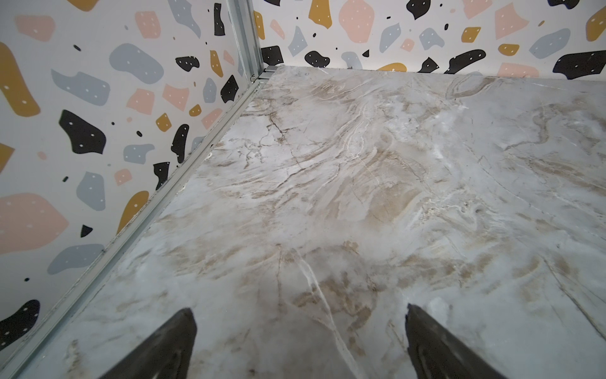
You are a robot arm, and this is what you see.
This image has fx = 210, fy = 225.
What's the distance to pixel [49, 94] from the camera position (cm)? Answer in a sentence.
Pixel [49, 94] sits 18.9 cm from the camera.
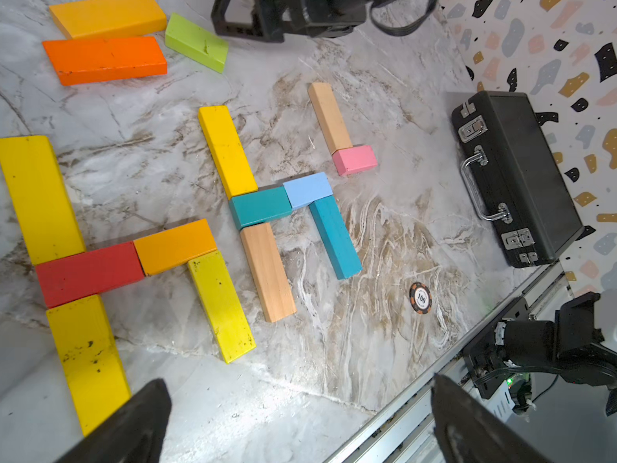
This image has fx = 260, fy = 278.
What's the distance to pixel [233, 291] from the camera position (cm)? Answer in a sentence.
Pixel [233, 291] sits 23.4 cm from the camera.
